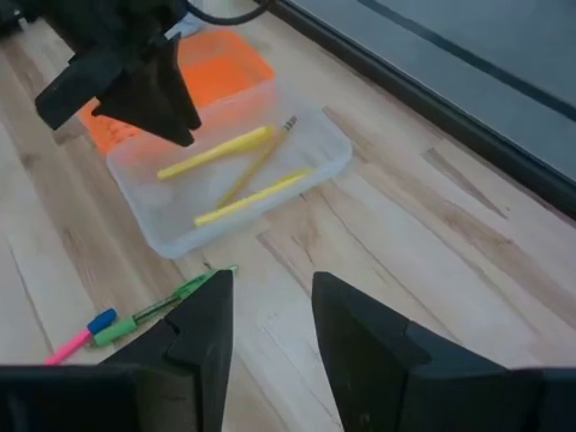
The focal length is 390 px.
Query: to reach the green pen at (124, 328) do the jaws go right? (yes/no)
Result: No
Query: The yellow highlighter at (250, 139): nearer than 16 centimeters to the end effector's fingertips? (yes/no)
Result: No
Query: The green pen at (124, 328): still ahead of the fingertips after they advance 8 centimeters in the direction they face? (yes/no)
Result: Yes
